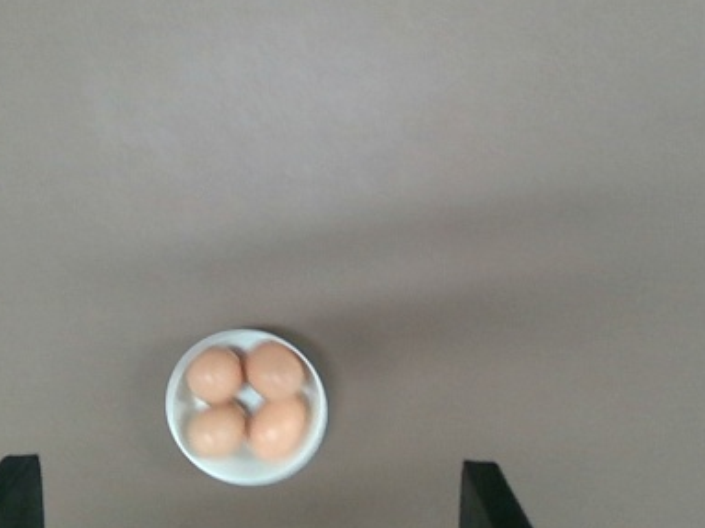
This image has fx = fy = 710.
What is the distance between the camera and the point at (80, 321) in centimeters? Round it.
Answer:
57 cm, roughly.
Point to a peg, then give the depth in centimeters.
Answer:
I can't answer that: there isn't a peg in the photo.
Looking at this photo, what's the depth of the white bowl in centimeters? Round it.
Answer:
About 57 cm.
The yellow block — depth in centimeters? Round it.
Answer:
I don't see any yellow block in this image.
